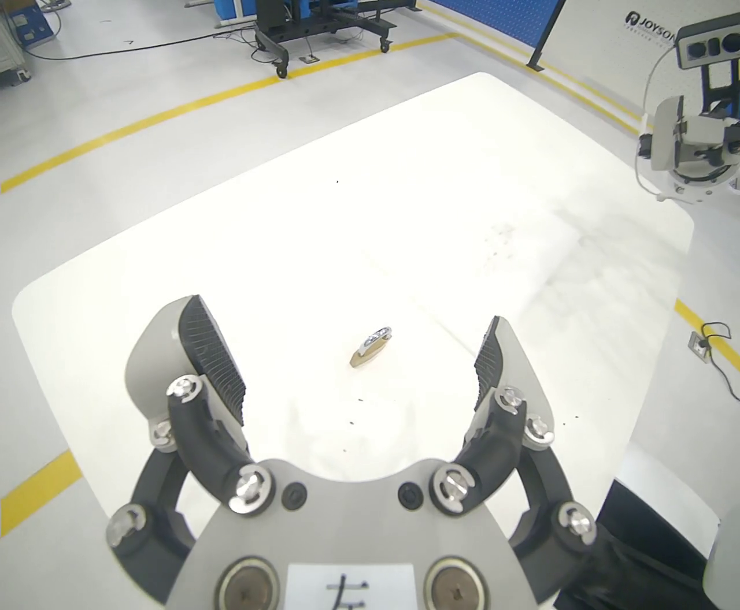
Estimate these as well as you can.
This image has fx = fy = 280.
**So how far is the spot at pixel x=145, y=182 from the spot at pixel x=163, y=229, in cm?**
about 141.4 cm

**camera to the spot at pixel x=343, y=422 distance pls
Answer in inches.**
about 10.6 in

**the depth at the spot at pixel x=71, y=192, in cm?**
about 126.0 cm

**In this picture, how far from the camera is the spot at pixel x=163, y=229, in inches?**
about 13.0 in

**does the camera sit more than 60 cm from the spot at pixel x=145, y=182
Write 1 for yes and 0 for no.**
1

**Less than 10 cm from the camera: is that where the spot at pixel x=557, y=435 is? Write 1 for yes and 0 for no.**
0

